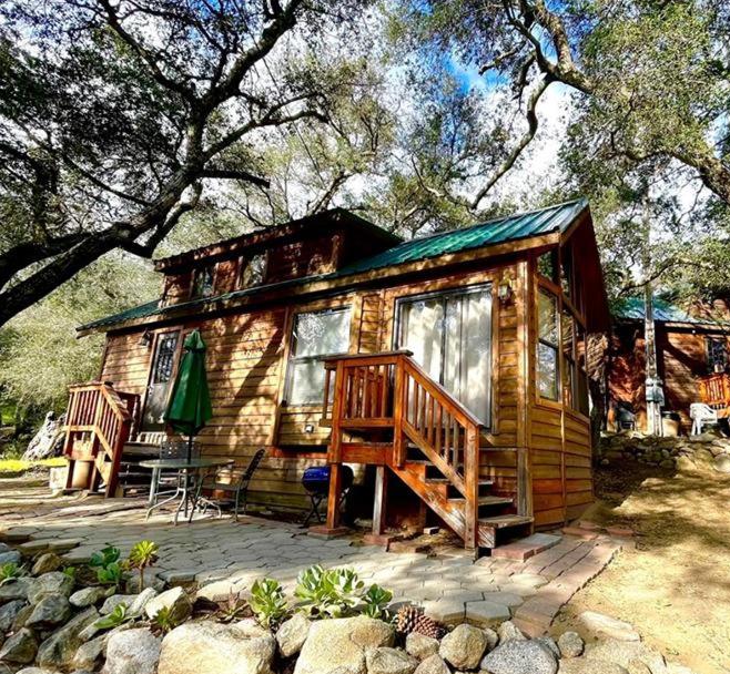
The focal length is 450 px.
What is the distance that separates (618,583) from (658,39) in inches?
343

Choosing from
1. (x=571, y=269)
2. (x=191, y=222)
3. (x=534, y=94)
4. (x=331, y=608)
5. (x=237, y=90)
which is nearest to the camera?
(x=331, y=608)

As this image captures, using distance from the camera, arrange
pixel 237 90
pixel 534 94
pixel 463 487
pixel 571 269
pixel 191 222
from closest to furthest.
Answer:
pixel 463 487 → pixel 571 269 → pixel 237 90 → pixel 534 94 → pixel 191 222

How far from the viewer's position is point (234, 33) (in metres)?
9.76

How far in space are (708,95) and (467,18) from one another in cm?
645

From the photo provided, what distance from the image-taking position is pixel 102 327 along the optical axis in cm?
1100

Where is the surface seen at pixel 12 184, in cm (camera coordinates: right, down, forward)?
(-755, -326, 922)

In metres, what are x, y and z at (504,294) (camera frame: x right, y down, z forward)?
(1.78, -0.54, 5.96)

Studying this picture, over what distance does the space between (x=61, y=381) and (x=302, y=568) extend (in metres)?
19.4

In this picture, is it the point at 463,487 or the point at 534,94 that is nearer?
the point at 463,487

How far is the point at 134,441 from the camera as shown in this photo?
9.02 m

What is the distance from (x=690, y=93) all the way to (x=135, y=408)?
38.6 feet

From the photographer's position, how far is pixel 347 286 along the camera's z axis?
7428 millimetres

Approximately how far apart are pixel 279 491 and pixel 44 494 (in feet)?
14.8

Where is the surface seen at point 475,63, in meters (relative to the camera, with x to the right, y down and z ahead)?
(3.05, -7.67, 13.15)

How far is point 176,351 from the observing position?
9.65m

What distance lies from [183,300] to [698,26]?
11.2 metres

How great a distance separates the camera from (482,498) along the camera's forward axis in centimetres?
486

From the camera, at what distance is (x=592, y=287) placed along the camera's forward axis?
381 inches

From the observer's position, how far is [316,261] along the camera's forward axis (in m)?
8.92

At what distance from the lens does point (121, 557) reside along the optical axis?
12.9ft

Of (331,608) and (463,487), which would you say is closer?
(331,608)

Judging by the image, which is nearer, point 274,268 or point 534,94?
point 274,268
